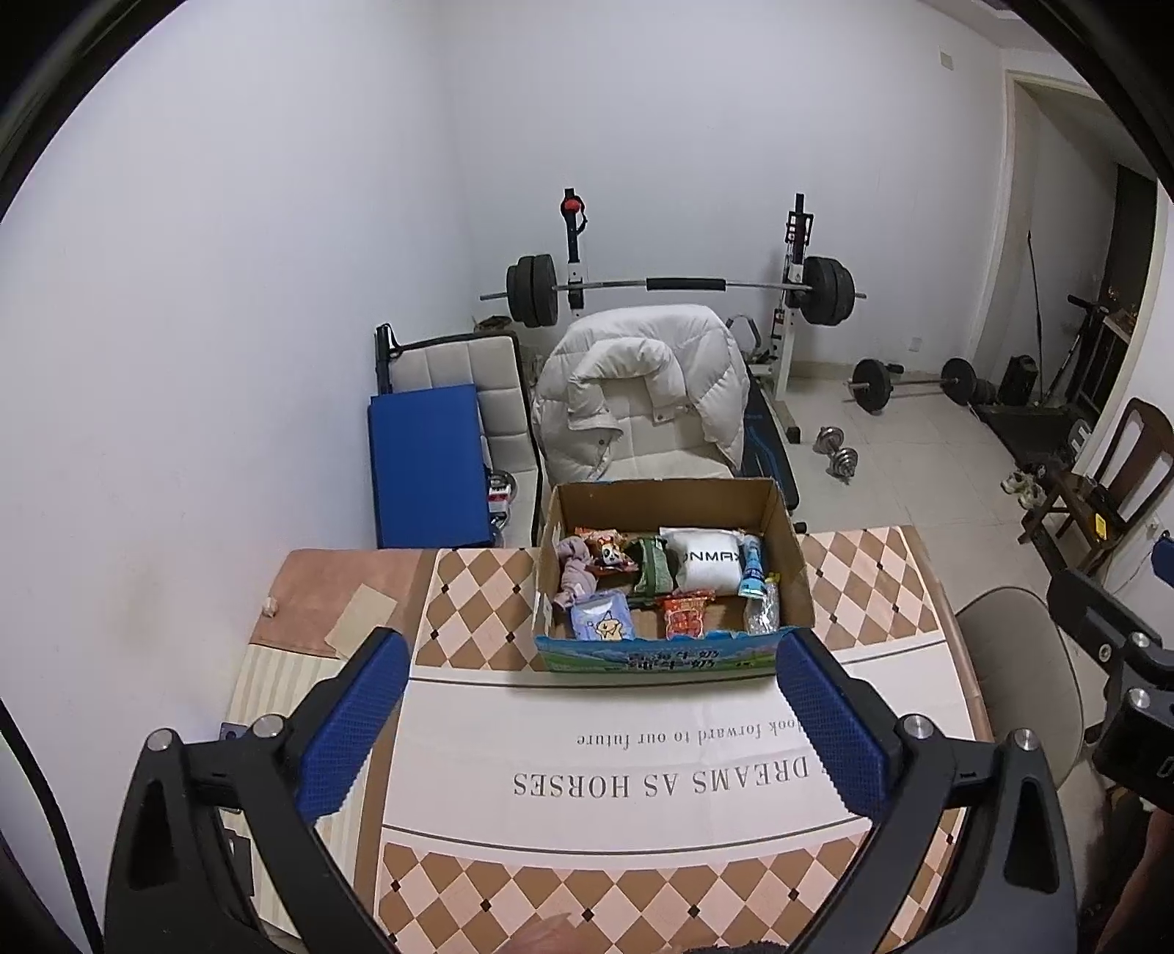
nearest to cam (the table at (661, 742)|the blue tube): table
the cardboard box depth from viewpoint (mm): 544
the white pillow pack at (709, 562) width estimate (mm): 103
spatial distance the blue mat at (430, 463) to the blue tube at (753, 569) (mm): 838
camera range to the green pack at (654, 569) (mm): 623
nearer the camera, the light blue pouch or the barbell rack: light blue pouch
the white pillow pack at (709, 562) depth (from camera) (mm): 603
